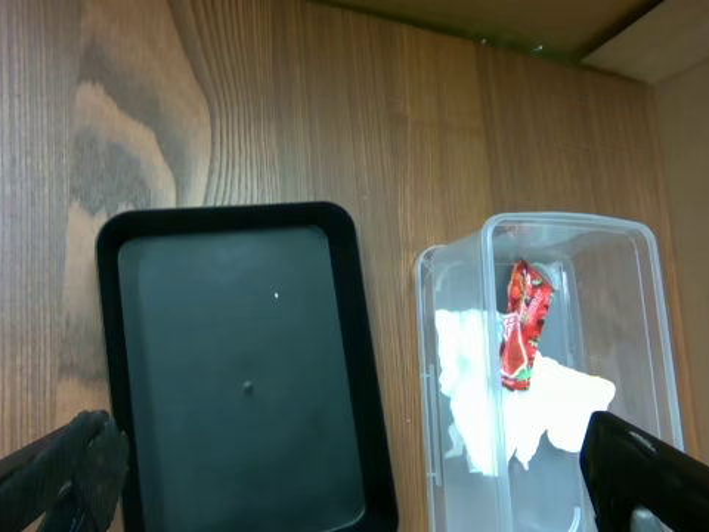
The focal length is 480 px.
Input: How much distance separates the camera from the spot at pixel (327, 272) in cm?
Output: 41.1 centimeters.
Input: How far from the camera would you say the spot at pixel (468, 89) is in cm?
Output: 50.0 centimeters.
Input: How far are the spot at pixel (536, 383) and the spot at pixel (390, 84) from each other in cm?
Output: 31.6 centimeters.
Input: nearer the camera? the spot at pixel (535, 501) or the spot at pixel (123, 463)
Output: The spot at pixel (123, 463).
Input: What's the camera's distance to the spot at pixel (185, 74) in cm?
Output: 39.2 centimeters.
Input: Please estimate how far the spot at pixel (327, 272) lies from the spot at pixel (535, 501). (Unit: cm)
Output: 29.7 centimeters.
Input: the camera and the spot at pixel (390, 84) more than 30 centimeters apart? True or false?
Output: True.
